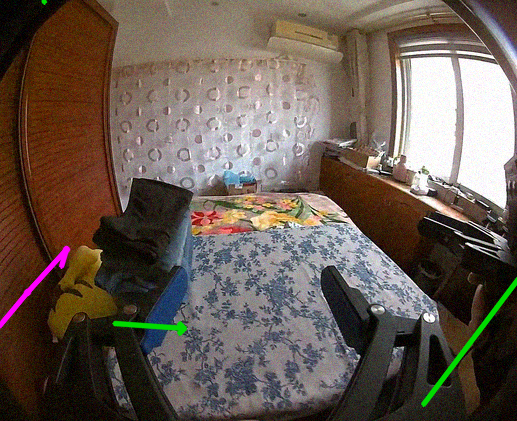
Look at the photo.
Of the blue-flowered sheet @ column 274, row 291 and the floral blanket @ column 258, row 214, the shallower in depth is the blue-flowered sheet.
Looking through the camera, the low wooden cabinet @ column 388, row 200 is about 1.36 meters away.
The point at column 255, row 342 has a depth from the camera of 0.27 meters.
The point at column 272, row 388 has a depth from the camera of 0.19 meters.
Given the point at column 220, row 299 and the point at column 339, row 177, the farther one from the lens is the point at column 339, row 177.
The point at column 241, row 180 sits 2.03 meters from the camera.
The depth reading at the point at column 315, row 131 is 2.04 meters.
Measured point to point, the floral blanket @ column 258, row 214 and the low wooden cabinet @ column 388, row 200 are 1.08 meters apart.
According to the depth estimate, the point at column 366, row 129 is 1.81 meters from the camera.
